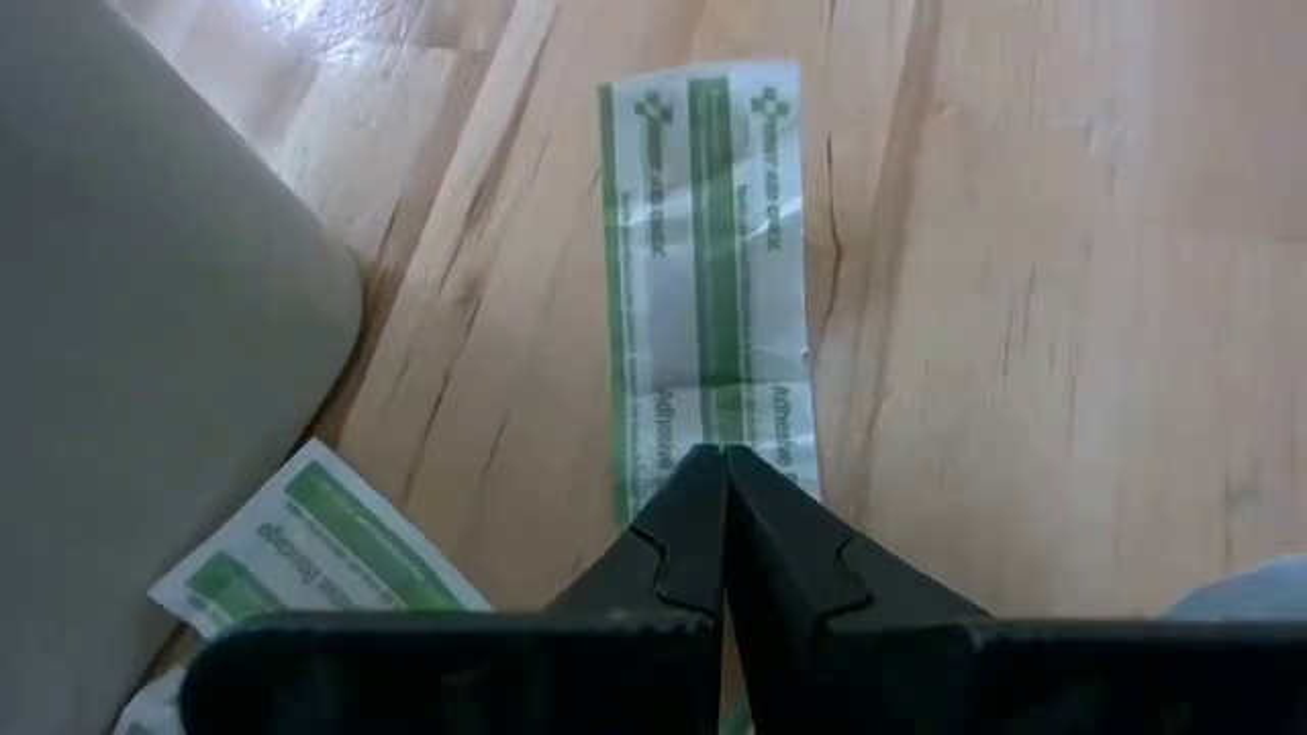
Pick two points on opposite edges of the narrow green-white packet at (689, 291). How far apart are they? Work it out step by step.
Physical size ≈ 3.4 cm
Endpoints: (609, 295), (803, 286)
Size in pixels = √((803 - 609)² + (295 - 286)²) = 194 px
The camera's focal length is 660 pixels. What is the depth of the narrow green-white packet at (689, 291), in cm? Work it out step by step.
Distance from the camera = focal length · physical size / size in pixels = 660 · 3.4 / 194 = 11.6 cm
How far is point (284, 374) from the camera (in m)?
0.118
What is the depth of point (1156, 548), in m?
0.096
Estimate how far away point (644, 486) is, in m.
0.109
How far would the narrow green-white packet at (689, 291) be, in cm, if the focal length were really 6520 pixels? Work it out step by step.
Distance from the camera = focal length · physical size / size in pixels = 6520 · 3.4 / 194 = 114.3 cm
